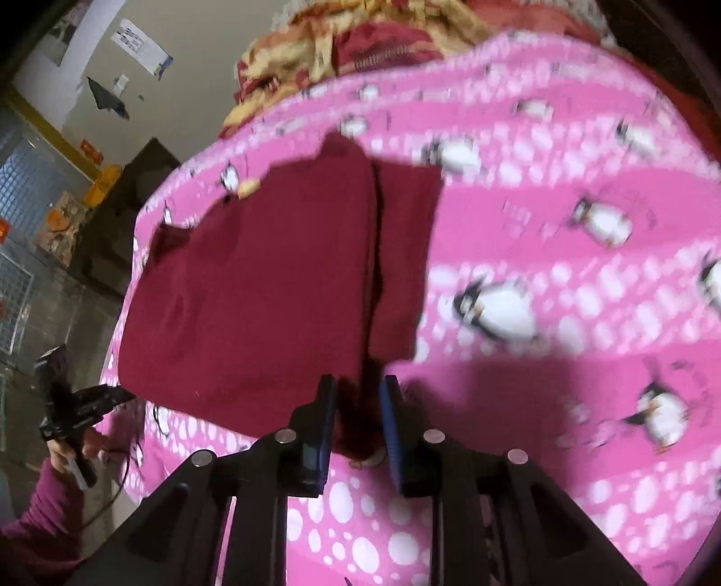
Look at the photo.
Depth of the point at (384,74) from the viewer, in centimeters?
about 32.4 cm
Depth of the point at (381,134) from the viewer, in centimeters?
about 22.5 cm
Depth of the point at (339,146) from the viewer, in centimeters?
about 21.1 cm
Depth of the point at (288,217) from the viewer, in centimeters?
about 20.8 cm
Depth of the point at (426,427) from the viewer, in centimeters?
about 8.4 cm
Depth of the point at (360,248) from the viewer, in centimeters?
about 16.3 cm
